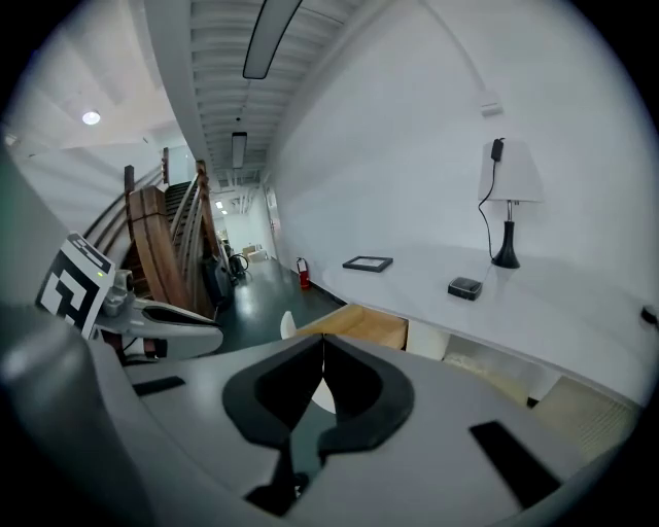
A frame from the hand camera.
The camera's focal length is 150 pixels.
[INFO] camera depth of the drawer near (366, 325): 577 mm
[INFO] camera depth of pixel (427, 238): 703 mm
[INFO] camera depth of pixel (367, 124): 779 mm
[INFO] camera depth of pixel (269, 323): 1559 mm
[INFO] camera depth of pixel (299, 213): 2019 mm
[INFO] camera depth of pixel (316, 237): 1751 mm
